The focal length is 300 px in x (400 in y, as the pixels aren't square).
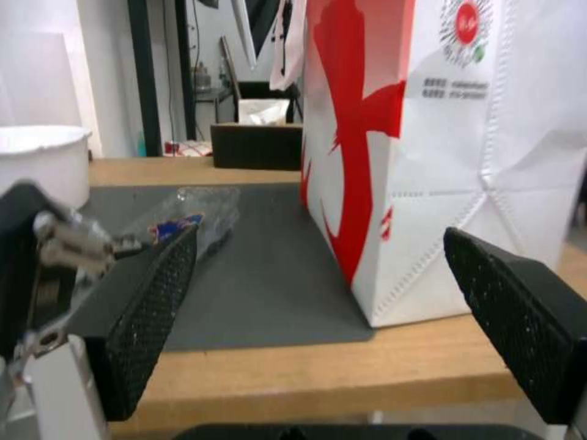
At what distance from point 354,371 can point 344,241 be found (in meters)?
0.101

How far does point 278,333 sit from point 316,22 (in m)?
0.240

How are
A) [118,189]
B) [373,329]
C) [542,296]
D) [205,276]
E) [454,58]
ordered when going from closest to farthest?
[542,296] < [454,58] < [373,329] < [205,276] < [118,189]

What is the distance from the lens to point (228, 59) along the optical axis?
2.327 m

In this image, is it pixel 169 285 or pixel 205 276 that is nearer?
pixel 169 285

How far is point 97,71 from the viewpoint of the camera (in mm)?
765

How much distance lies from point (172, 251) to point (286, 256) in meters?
0.269

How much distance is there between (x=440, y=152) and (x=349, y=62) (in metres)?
0.093

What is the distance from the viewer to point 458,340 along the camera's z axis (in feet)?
0.769

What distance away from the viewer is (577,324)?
0.069m

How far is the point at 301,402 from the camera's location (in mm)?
203

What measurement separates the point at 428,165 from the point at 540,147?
9.5cm

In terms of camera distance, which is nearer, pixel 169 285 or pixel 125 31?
pixel 169 285

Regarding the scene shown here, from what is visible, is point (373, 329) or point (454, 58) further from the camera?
point (373, 329)

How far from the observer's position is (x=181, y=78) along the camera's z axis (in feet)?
4.206

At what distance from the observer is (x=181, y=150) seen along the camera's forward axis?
4.008 ft

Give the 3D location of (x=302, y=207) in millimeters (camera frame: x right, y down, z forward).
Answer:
(17, -20, 499)

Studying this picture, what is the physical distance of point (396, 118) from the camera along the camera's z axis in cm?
19.9

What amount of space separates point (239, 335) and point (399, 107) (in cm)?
18.5

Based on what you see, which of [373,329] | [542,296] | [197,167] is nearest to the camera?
[542,296]

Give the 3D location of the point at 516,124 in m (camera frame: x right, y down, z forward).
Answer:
(0.166, -0.055, 0.215)

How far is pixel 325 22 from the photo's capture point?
0.929 feet

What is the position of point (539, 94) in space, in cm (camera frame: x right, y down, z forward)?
(18.2, -7.1, 21.3)
